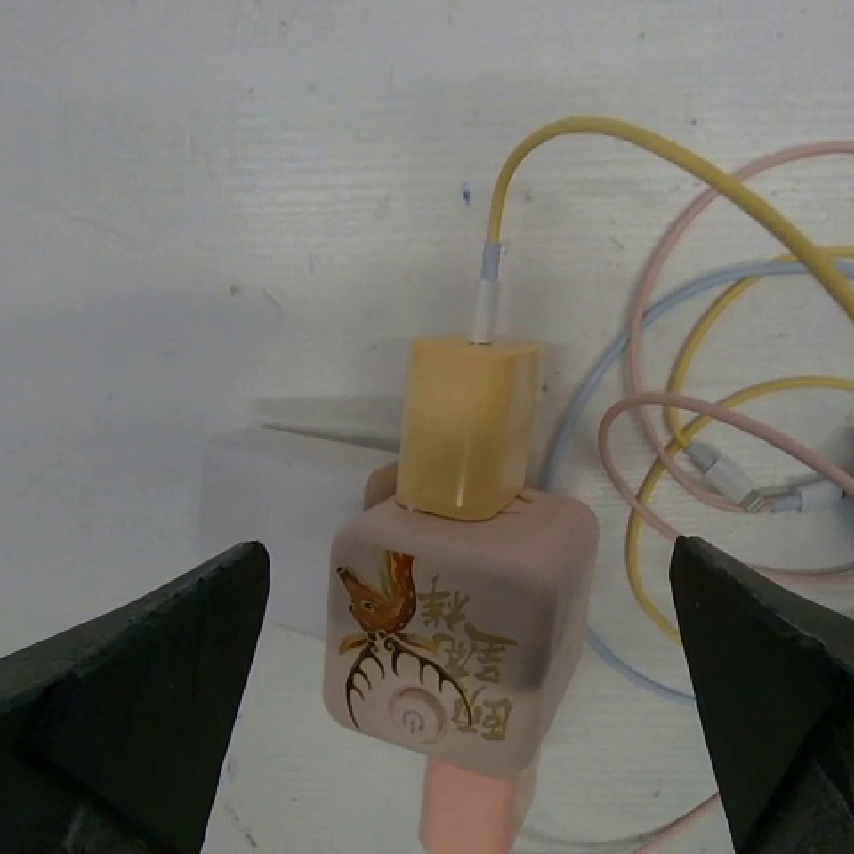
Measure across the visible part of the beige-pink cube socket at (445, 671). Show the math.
Actual span: about 5.7 cm
Endpoints: (432, 756), (468, 524)
Apparent span = sqrt((468 - 432)^2 + (756 - 524)^2) = 235 px
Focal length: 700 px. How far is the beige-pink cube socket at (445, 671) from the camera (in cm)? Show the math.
Depth = focal length * actual span / apparent span = 700 * 5.7 / 235 = 17.0 cm
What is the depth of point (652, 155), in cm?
20.5
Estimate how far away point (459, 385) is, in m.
0.167
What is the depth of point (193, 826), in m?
0.110
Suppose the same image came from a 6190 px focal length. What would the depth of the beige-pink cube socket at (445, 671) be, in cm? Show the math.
Depth = focal length * actual span / apparent span = 6190 * 5.7 / 235 = 150.1 cm
